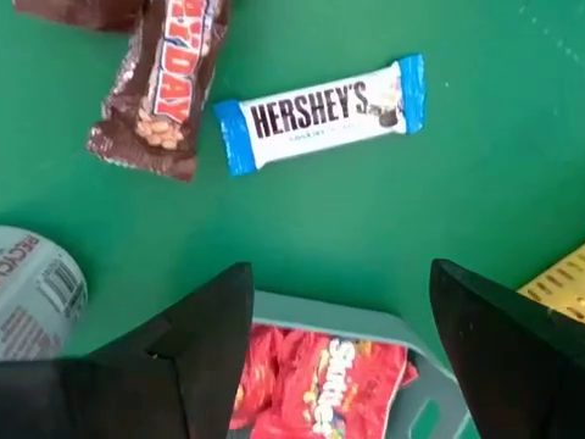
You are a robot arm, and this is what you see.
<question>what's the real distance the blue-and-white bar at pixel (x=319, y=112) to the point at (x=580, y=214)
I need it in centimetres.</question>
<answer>17.2</answer>
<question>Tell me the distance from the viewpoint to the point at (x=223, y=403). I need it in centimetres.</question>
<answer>8.0</answer>
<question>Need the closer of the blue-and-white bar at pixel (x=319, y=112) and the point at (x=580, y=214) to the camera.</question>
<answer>blue-and-white bar at pixel (x=319, y=112)</answer>
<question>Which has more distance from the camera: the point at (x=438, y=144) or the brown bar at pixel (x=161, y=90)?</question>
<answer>point at (x=438, y=144)</answer>
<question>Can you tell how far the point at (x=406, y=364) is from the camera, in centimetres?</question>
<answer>22.3</answer>
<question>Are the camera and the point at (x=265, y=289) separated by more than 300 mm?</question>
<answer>no</answer>
